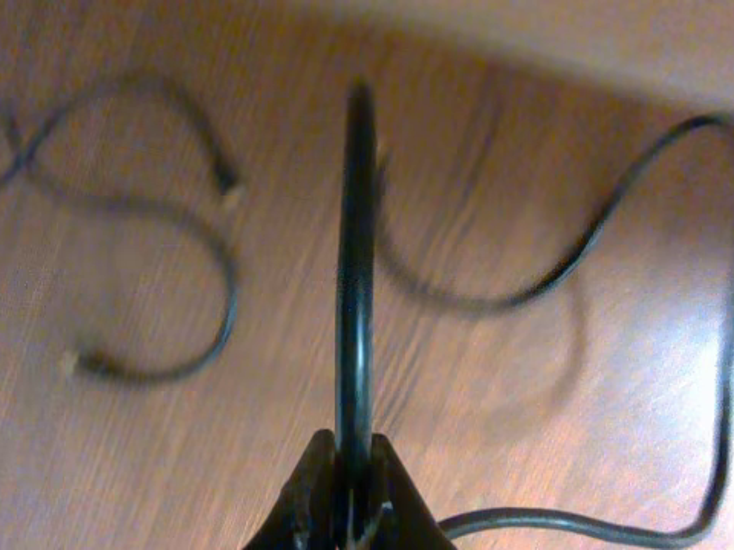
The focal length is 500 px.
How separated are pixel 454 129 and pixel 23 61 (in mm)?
340

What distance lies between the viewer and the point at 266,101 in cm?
33.9

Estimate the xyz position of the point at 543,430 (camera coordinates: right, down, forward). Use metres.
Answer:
(0.104, 0.091, 0.294)

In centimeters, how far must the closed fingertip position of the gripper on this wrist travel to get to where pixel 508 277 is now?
22.8

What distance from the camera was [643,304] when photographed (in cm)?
28.8

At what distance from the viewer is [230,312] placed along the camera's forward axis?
33.4cm

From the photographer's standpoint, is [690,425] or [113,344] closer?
[690,425]

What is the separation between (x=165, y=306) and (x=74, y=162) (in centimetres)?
13.4

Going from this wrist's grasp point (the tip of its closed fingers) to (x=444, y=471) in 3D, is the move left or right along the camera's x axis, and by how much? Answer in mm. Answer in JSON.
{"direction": "right", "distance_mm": 49}

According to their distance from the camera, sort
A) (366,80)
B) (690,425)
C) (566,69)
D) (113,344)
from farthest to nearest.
(113,344) > (366,80) > (566,69) > (690,425)

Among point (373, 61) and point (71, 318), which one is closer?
point (373, 61)

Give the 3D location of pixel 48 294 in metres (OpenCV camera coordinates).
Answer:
(-0.238, 0.014, 0.362)

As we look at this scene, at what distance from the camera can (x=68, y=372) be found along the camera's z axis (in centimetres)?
35.5

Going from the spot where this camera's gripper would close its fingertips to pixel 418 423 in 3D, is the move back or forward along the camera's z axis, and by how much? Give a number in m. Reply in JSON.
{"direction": "forward", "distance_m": 0.213}

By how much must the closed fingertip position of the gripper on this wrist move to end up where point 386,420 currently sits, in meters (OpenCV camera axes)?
(0.014, 0.057, 0.216)

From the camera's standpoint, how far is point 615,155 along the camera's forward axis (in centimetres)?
29.6

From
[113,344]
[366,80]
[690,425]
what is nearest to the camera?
[690,425]

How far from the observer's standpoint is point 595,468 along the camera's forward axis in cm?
28.8

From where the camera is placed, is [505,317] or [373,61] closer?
[505,317]

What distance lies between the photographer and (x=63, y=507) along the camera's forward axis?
0.349 m

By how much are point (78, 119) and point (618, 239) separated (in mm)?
384

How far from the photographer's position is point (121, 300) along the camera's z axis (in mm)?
350

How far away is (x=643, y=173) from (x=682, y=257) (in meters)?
0.053

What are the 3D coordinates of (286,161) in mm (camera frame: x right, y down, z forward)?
(-54, -77, 334)

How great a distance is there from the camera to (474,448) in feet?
0.986

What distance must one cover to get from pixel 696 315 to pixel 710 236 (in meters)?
0.046

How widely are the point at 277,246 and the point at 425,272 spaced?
0.100 m
